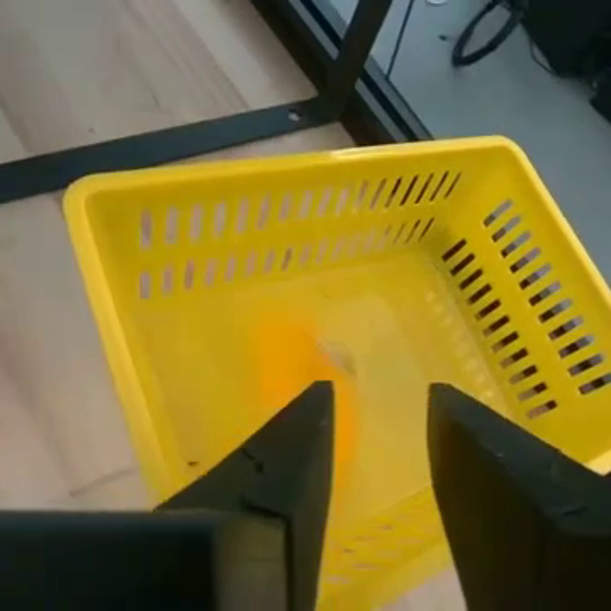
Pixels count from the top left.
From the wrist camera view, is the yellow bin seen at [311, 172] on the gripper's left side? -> Yes.
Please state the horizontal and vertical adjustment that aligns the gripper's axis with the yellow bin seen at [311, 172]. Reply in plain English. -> To center the yellow bin seen at [311, 172] on the tool axis, the gripper moves 19 millimeters left and 36 millimeters up.
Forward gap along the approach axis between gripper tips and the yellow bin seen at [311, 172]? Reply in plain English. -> The gripper's remaining advance to be level with the yellow bin seen at [311, 172] is 71 millimeters.
